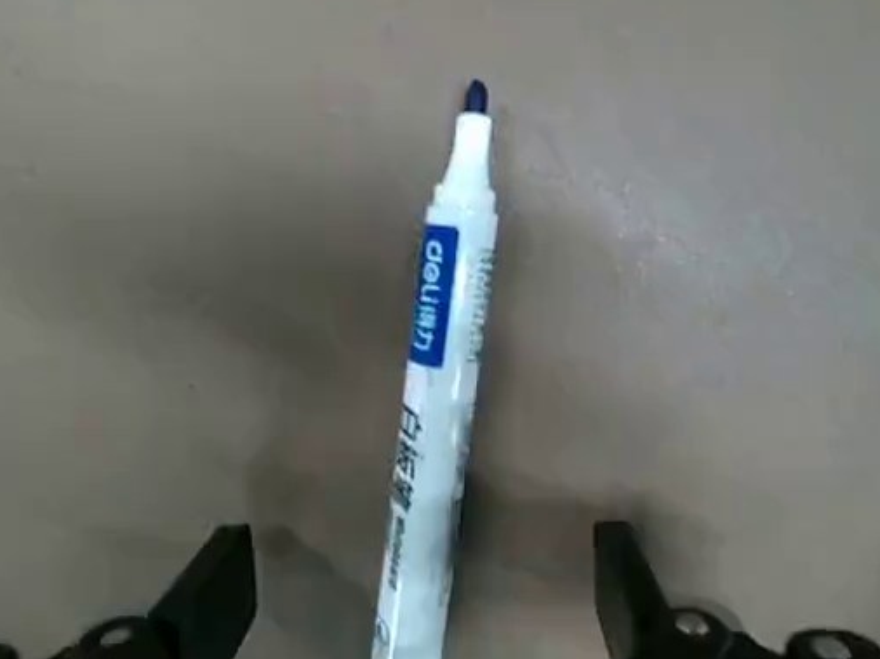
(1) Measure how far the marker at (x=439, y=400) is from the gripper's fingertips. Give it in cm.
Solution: 4 cm
